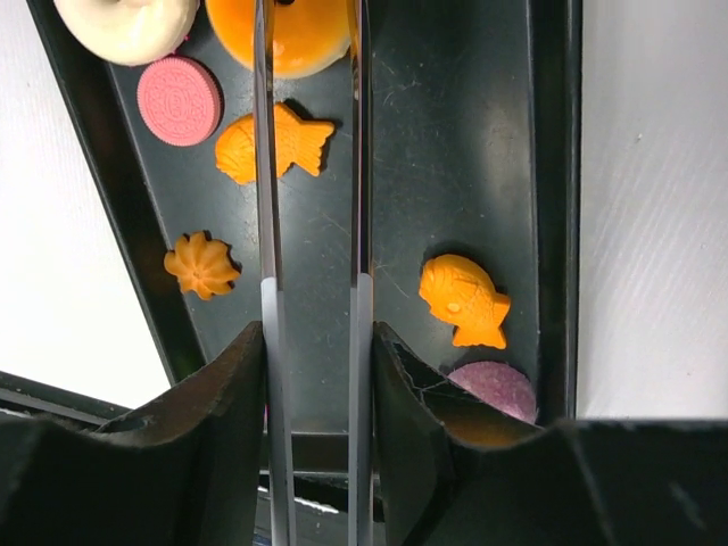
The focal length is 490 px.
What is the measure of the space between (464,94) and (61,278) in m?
0.279

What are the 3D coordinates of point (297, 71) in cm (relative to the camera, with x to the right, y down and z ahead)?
(-2.9, -8.6, 20.8)

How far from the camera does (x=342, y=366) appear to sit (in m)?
0.311

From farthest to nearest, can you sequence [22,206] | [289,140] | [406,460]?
1. [22,206]
2. [289,140]
3. [406,460]

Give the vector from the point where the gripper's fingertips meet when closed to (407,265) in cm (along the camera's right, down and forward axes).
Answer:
(3.7, -2.1, 12.5)

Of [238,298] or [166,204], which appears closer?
[166,204]

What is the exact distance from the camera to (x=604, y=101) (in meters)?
0.226

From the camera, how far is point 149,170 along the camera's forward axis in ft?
0.897

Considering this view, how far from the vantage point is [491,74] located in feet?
0.745

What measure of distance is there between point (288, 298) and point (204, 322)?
6.3 centimetres

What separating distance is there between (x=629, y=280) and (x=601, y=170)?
0.061 meters

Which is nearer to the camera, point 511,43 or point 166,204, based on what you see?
point 511,43

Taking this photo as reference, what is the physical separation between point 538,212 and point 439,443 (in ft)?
0.688

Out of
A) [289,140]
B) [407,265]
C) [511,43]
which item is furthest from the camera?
[407,265]

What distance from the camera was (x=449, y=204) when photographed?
25.6cm

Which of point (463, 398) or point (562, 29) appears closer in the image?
point (463, 398)

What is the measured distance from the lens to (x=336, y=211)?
0.875 ft

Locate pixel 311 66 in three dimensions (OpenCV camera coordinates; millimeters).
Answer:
(-23, -88, 208)

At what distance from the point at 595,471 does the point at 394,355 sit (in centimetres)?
7.8

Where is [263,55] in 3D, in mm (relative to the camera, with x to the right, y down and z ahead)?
(-30, -64, 142)

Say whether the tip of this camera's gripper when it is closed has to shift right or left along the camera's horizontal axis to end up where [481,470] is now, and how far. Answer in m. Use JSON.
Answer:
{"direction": "right", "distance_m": 0.025}

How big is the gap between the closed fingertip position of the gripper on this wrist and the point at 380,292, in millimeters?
137

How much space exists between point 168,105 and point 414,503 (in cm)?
24.0

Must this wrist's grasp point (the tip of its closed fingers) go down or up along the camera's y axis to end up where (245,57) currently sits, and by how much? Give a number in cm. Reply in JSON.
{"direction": "up", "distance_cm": 10.9}

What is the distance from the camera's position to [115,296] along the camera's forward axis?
317 mm

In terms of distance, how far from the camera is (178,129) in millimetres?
254

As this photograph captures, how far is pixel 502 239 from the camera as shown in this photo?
0.259 meters
